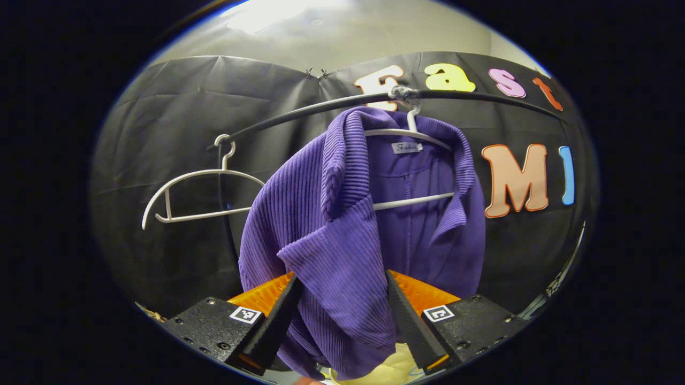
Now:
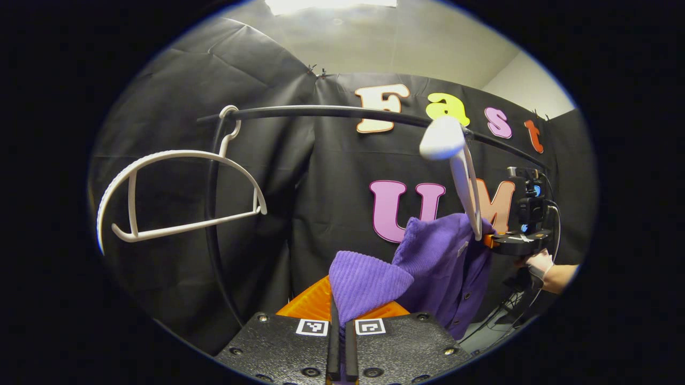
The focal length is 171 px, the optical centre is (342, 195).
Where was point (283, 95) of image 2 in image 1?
[288, 104]
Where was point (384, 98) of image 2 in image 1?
[381, 82]
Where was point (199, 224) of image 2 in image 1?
[215, 214]
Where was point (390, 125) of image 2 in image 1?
[394, 106]
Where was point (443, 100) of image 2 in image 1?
[441, 70]
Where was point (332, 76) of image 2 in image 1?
[332, 74]
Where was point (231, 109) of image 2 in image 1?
[222, 137]
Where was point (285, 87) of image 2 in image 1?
[288, 97]
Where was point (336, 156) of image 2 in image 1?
hidden
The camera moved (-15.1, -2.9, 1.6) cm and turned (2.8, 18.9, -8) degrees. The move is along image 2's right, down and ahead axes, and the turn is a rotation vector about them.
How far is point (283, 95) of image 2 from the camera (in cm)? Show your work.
Same point in image 1: (288, 104)
Lens distortion: too large to triangulate
Estimated depth ≈ 57.3 cm
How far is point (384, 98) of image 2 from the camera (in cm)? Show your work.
Same point in image 1: (381, 82)
Lens distortion: too large to triangulate
Estimated depth ≈ 68.9 cm
